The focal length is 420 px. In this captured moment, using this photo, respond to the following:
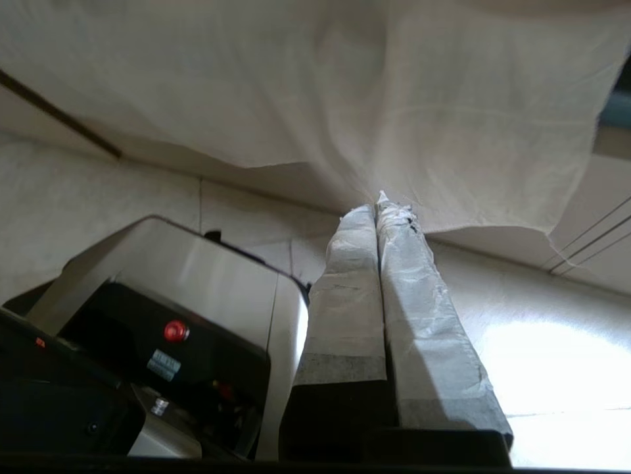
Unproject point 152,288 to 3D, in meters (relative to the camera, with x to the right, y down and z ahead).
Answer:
(-0.217, 0.069, 0.583)

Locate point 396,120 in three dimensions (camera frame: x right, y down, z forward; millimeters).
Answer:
(61, -88, 321)

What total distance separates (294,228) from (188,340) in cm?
31.6

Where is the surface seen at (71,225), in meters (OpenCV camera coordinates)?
(-0.541, -0.026, 0.975)

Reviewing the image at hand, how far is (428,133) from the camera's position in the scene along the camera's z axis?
318 mm

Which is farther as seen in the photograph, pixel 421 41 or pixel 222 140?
pixel 222 140

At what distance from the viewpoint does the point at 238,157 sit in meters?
0.48

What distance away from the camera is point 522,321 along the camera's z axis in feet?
2.11

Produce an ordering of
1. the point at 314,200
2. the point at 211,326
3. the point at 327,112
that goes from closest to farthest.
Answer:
1. the point at 327,112
2. the point at 211,326
3. the point at 314,200

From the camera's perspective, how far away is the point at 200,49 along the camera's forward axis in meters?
0.35

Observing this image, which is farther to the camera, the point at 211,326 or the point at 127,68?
the point at 211,326

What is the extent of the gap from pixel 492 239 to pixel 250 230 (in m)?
0.45

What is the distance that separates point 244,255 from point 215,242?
0.164 feet

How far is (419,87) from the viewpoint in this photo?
29.3 centimetres

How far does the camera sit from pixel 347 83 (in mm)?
318

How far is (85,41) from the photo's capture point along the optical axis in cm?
40.6

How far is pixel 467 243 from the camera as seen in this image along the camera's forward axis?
67.2 centimetres

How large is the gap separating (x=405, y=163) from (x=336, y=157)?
66 mm

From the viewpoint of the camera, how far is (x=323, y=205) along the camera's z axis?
768 mm

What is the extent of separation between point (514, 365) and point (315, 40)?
55.7cm

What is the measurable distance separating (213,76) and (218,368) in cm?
34.1

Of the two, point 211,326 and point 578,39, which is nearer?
point 578,39

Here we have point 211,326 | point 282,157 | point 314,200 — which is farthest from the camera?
point 314,200
